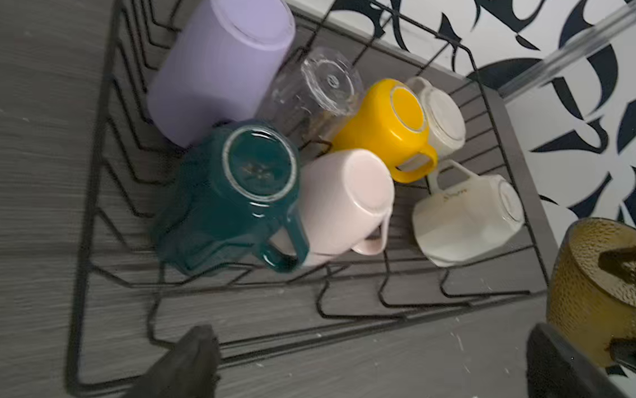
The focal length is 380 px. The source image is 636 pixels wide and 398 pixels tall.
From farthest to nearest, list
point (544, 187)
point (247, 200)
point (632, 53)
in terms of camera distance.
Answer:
point (544, 187) → point (632, 53) → point (247, 200)

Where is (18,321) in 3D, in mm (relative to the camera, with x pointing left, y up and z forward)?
(182, -67, 275)

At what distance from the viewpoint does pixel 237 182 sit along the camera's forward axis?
0.735ft

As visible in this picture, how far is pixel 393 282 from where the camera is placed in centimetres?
44.9

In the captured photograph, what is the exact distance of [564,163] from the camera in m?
0.766

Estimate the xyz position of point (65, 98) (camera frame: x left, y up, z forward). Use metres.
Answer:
(0.200, 0.078, 0.324)

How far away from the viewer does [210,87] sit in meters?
0.275

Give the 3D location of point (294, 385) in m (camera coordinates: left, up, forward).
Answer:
(0.016, -0.145, 0.354)

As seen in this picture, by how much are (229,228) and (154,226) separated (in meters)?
0.087

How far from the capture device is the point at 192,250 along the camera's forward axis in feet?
0.882

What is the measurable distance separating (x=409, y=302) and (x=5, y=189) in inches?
14.93

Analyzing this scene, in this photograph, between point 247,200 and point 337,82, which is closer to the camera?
point 247,200

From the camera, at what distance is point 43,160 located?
304mm

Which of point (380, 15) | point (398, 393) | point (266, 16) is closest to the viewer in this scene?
point (266, 16)

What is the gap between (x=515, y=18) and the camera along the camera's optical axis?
2.109ft

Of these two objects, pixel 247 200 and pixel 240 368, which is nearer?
pixel 247 200

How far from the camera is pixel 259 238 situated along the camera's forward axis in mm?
250

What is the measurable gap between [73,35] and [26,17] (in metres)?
0.032

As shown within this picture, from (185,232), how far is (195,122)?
92mm

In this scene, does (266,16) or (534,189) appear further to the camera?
(534,189)

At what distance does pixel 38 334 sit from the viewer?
0.278 meters

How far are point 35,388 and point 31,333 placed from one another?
0.097ft

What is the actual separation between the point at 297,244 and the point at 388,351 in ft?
0.655
